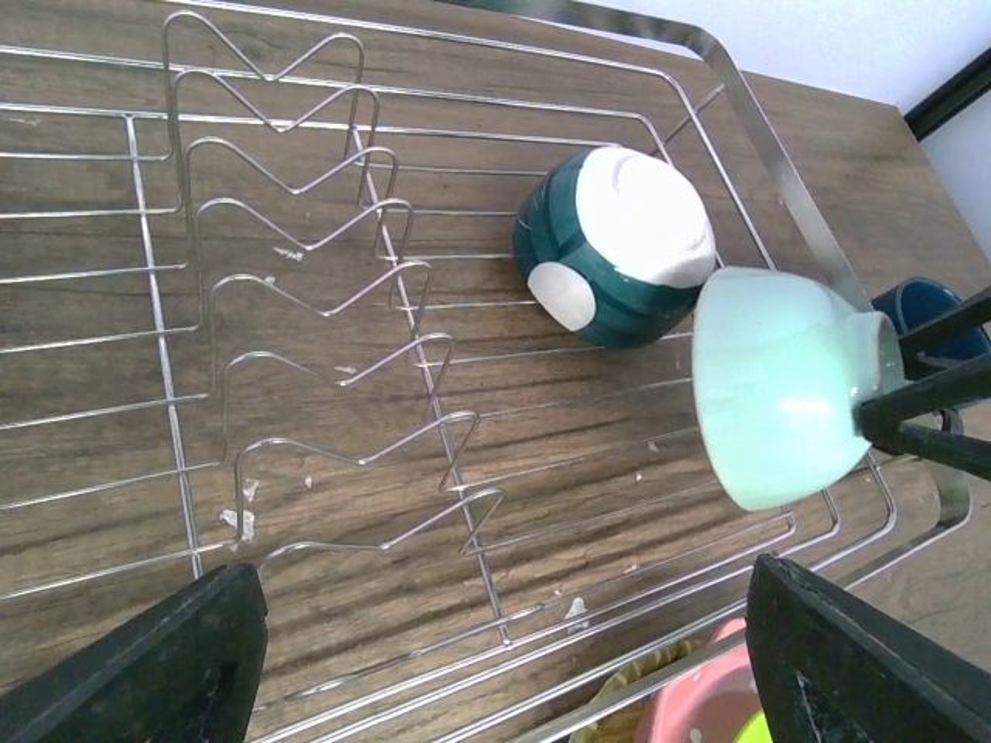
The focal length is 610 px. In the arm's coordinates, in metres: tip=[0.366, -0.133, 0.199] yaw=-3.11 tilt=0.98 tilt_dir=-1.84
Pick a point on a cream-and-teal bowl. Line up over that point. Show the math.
Cream-and-teal bowl: pixel (612, 240)
Spot straight below the gripper: (325, 660)
Error right in the image ≈ 0.104 m
Error up in the image ≈ 0.187 m
Image right, in the arm's axes = (cos(yaw), sin(yaw)) = (cos(-3.11), sin(-3.11)) = (-1.000, -0.032)
Image up, in the arm's axes = (-sin(yaw), cos(yaw)) = (0.032, -1.000)
Move = error right × image right + error up × image up = 0.104 × (-1.000, -0.032) + 0.187 × (0.032, -1.000) = (-0.098, -0.190) m
Goal = tip + move = (0.366, -0.133) + (-0.098, -0.190) = (0.268, -0.323) m
Length of the move = √((-0.098)² + (-0.190)²) = 0.214 m
Lined up to begin with (within 0.02 m)? 0.214 ≥ 0.02, so no
